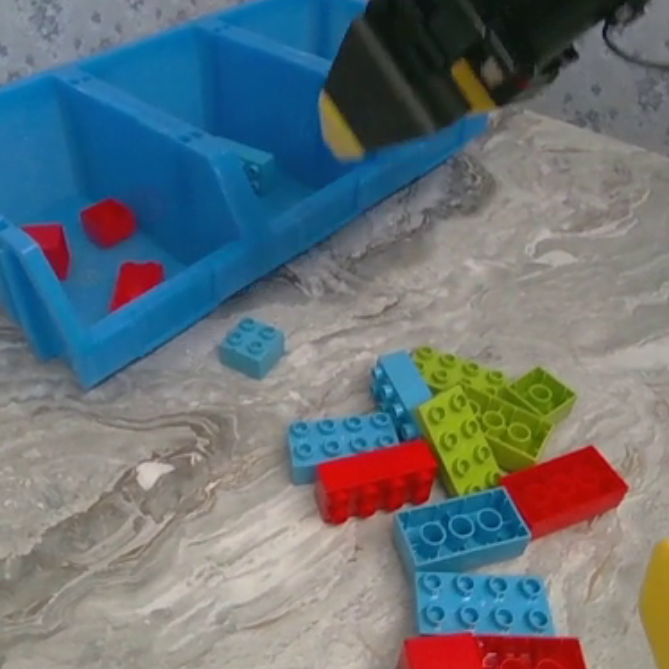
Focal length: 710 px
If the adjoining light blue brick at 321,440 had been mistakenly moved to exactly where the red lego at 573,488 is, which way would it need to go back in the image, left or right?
left
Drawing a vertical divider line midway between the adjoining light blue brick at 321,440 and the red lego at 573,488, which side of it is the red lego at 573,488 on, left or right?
right
